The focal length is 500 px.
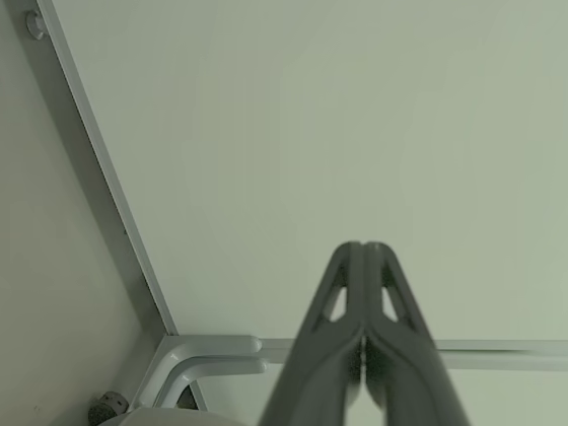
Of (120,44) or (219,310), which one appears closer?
(120,44)

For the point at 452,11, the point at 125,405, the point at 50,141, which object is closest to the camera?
the point at 452,11

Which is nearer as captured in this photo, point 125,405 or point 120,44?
point 120,44

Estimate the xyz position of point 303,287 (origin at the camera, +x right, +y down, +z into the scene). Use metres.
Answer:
(0.036, 0.126, 0.835)

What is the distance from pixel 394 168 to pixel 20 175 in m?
0.501

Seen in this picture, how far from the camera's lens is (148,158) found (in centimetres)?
74.3

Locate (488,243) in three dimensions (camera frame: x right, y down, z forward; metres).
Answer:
(0.309, 0.046, 0.714)

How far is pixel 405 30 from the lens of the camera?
57.4 centimetres

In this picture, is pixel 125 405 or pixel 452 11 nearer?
pixel 452 11

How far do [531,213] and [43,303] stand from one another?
2.311 ft

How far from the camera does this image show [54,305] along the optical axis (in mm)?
755

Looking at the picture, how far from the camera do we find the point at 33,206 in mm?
723

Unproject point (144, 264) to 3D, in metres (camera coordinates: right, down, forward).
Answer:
(-0.230, 0.087, 0.866)

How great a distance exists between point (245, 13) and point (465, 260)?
18.48 inches

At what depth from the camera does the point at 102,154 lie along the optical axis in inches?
29.65

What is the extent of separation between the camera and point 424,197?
69.3 centimetres

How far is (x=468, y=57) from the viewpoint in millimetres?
572

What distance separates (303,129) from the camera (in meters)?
0.672

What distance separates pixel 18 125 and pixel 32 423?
403mm

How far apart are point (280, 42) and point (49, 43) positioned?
366mm

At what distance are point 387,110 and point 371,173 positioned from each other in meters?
0.098

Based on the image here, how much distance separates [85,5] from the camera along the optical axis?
2.089ft

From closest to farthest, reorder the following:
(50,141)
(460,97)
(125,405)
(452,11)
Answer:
(452,11)
(460,97)
(50,141)
(125,405)
